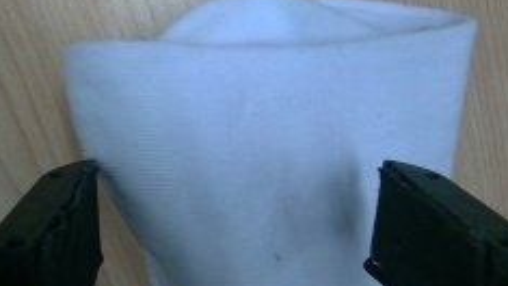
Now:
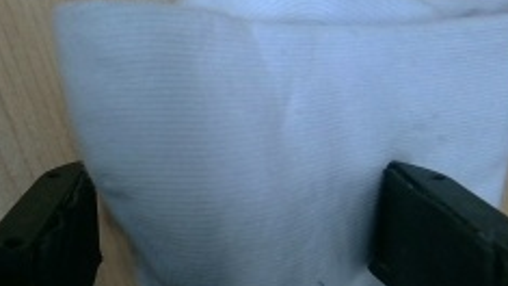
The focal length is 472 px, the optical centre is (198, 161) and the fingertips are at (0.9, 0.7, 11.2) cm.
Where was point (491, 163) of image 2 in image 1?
[439, 154]
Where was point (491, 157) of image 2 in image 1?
[437, 149]
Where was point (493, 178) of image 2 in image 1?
[444, 167]
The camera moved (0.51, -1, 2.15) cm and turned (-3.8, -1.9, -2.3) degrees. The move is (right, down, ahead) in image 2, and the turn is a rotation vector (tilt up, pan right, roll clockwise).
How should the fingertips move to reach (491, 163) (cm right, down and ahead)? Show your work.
In image 1: (439, 154)
Lens distortion: small
With the camera's turn undone = (439, 154) rotated by (3.8, 1.9, 2.3) degrees = (460, 132)
Shift in x = 460 - 491 = -31 px
Pixels from centre = 460 - 198 = 262 px
Depth = (focal length * move right - pixels from centre * move ahead) / shift = (472 * 0.51 - 262 * 2.15) / (-31) = (240.72 - 563.3) / (-31) = -322.58 / (-31) = 10.4 cm
Right of the camera = (x - centre x) * depth / focal length = (491 - 198) * 10.4 / 472 = 6.5 cm
Down from the camera = (y - centre y) * depth / focal length = (163 - 161) * 10.4 / 472 = 0.0 cm
Offset = (right, down, depth) - fingertips = (6.5, 0.0, 10.4) - (0.9, 0.7, 11.2) = (5.6, -0.7, -0.8) cm
Between the fingers? no
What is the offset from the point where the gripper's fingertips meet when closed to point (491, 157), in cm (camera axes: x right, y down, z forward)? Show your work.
In image 1: (437, 149)
Lens distortion: small
With the camera's turn undone = (437, 149) rotated by (3.8, 1.9, 2.3) degrees = (459, 127)
Shift in x = 459 - 491 = -32 px
Pixels from centre = 459 - 198 = 261 px
Depth = (focal length * move right - pixels from centre * move ahead) / shift = (472 * 0.51 - 261 * 2.15) / (-32) = (240.72 - 561.15) / (-32) = -320.43 / (-32) = 10.0 cm
Right of the camera = (x - centre x) * depth / focal length = (491 - 198) * 10.0 / 472 = 6.2 cm
Down from the camera = (y - centre y) * depth / focal length = (157 - 161) * 10.0 / 472 = -0.1 cm
Offset = (right, down, depth) - fingertips = (6.2, -0.1, 10.0) - (0.9, 0.7, 11.2) = (5.3, -0.8, -1.2) cm
Between the fingers? no
